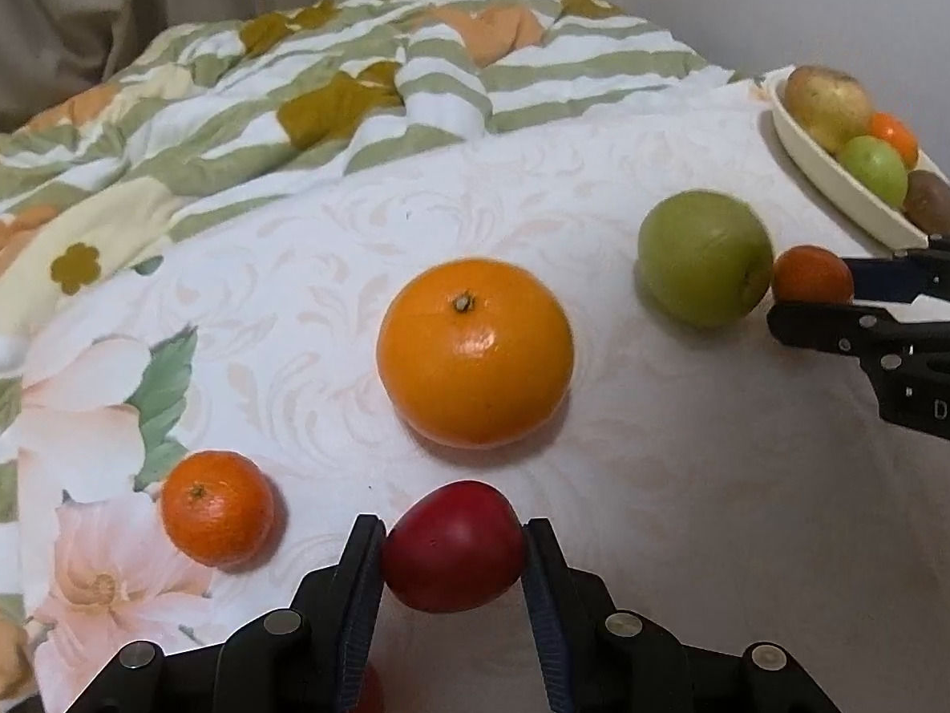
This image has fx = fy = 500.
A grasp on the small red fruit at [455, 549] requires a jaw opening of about 1.3 inches.
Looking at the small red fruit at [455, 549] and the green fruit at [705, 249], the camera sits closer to the small red fruit.
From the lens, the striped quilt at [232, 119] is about 21.3 inches away.
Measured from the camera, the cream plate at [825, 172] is 8.2 inches away.
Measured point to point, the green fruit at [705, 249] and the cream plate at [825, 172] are 6.7 inches apart.
